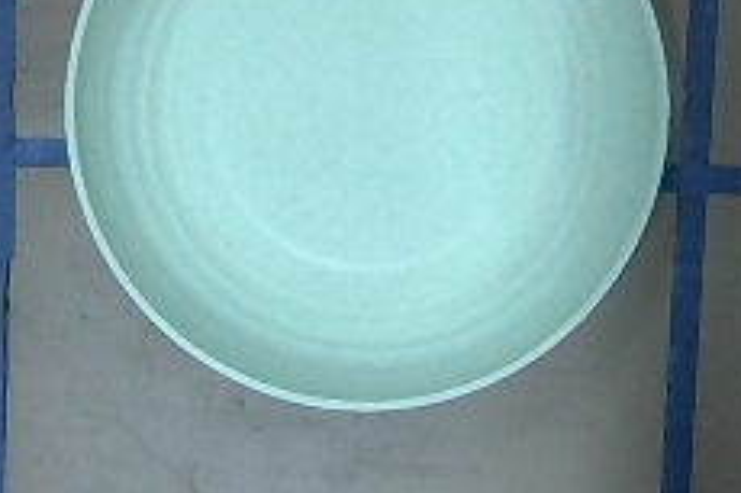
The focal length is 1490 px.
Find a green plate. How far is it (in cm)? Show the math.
Position in the image: (372, 98)
Opposite edges: (66, 107), (668, 107)
Span in the image = 668 − 66 = 602 px
Physical span ≈ 20.1 cm
Depth = focal length × physical span ÷ span in the image = 1490 × 20.1 ÷ 602 = 49.7 cm
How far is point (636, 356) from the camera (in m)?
0.513
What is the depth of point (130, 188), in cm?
51.5
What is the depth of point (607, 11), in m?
0.494
